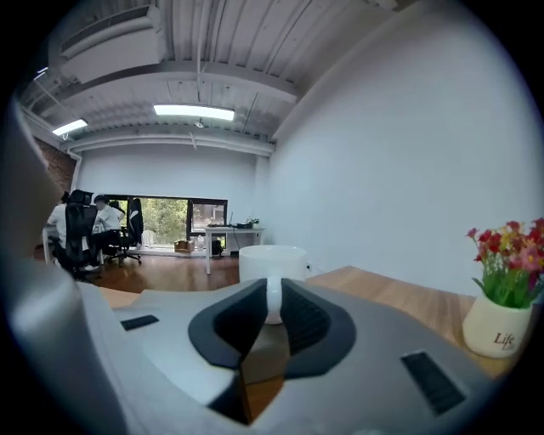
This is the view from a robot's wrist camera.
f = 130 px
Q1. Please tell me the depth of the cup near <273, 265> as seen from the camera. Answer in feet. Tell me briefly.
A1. Measured from the camera, the cup near <273, 265> is 0.4 ft away.

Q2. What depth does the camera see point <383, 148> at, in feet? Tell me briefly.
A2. Point <383, 148> sits 2.2 ft from the camera.

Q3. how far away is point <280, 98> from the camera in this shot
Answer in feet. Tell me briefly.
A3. The camera sees point <280, 98> at a depth of 4.7 ft.

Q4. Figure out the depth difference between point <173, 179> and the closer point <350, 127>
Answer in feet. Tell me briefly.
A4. How much farther point <173, 179> is than point <350, 127> from the camera: 5.0 ft.

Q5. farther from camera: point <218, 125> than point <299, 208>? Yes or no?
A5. yes

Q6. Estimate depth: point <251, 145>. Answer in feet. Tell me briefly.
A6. The z-distance from the camera to point <251, 145> is 8.0 ft.

